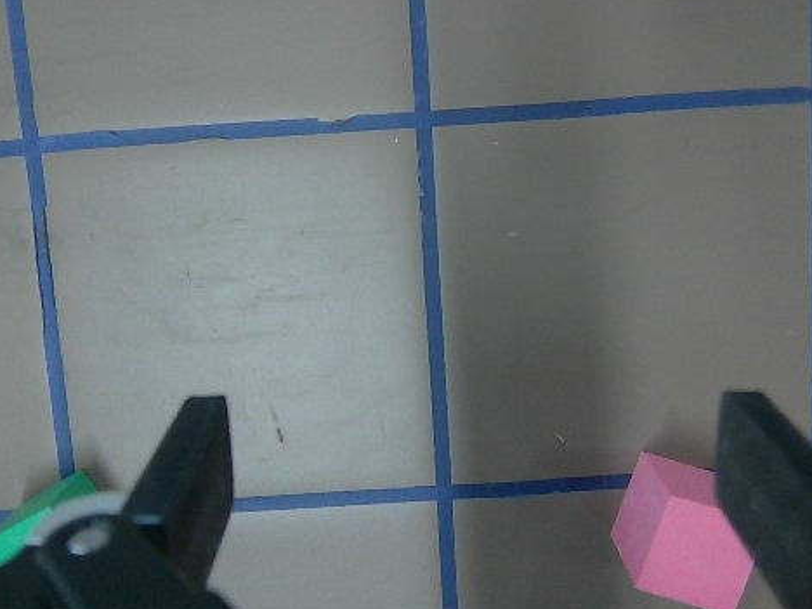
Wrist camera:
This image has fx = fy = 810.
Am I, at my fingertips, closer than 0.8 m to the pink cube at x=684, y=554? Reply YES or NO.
YES.
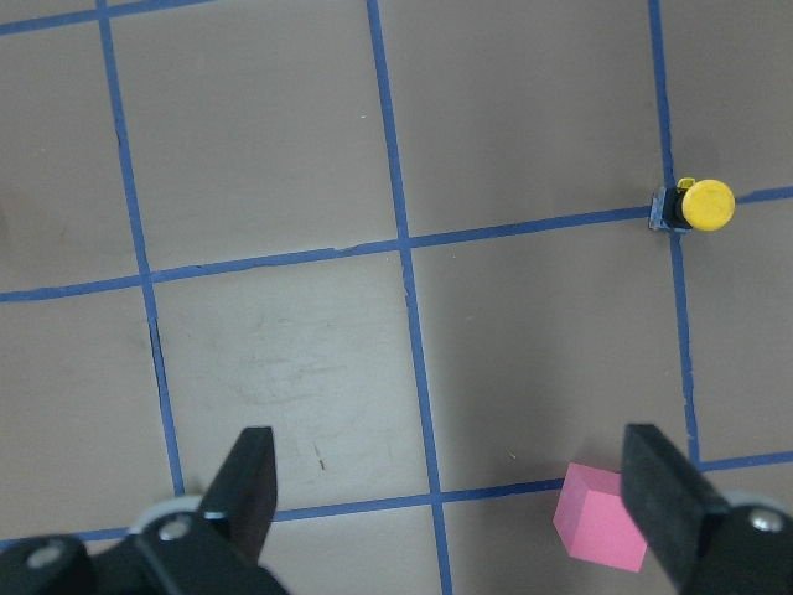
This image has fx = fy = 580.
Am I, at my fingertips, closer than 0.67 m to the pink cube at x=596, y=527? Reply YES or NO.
YES.
